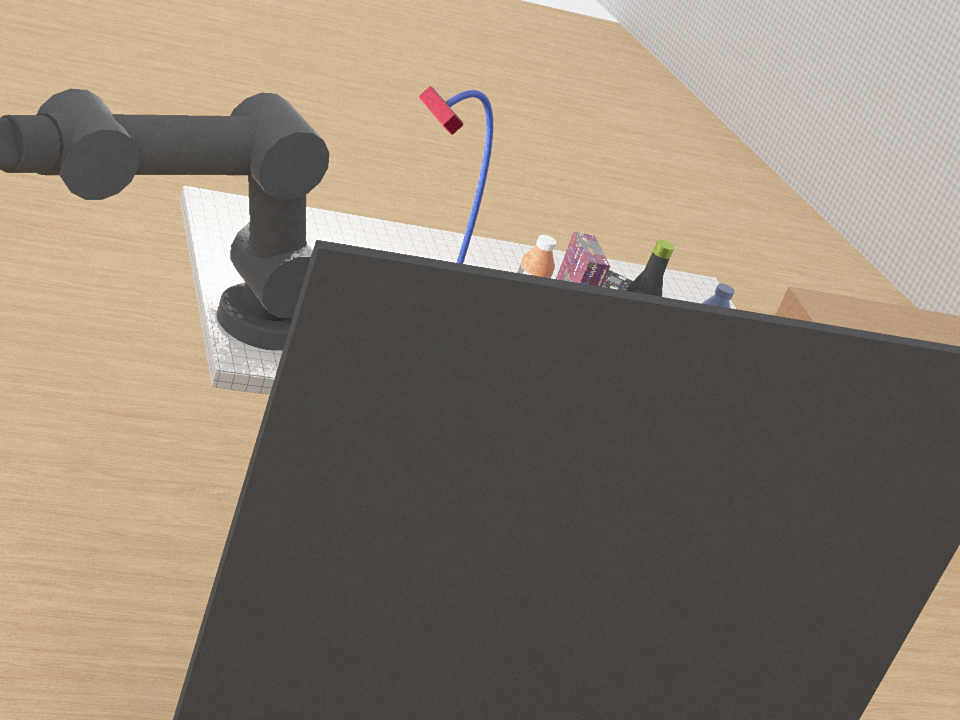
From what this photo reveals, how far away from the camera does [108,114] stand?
7.232ft

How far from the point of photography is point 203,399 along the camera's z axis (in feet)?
12.856

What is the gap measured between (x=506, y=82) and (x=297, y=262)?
4.087m

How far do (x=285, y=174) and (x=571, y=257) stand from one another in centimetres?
56.8

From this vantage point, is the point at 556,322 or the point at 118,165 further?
the point at 118,165

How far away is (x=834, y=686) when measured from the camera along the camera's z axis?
2.501m

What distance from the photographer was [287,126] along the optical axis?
225.1 cm

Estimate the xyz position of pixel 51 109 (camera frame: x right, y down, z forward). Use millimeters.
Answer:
(-564, -330, 2203)

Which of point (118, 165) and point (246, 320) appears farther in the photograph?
point (246, 320)

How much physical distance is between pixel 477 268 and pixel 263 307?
1.848 feet

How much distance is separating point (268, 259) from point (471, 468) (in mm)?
486

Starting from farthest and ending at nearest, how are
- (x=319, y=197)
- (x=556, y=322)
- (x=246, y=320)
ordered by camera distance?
(x=319, y=197), (x=246, y=320), (x=556, y=322)

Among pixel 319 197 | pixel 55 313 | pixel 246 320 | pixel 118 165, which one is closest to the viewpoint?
pixel 118 165

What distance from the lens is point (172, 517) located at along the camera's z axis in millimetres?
3513

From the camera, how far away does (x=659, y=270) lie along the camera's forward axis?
8.604 feet

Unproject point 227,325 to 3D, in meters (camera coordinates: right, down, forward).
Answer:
(-0.367, -0.050, 2.432)

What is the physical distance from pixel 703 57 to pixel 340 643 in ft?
16.530

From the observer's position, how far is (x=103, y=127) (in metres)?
2.159

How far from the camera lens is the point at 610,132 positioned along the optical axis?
6237 millimetres

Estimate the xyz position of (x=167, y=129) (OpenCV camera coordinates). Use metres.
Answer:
(-0.415, -0.306, 2.221)

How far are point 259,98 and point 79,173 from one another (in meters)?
0.280

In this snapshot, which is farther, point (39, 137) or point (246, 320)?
point (246, 320)

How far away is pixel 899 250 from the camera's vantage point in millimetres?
5819
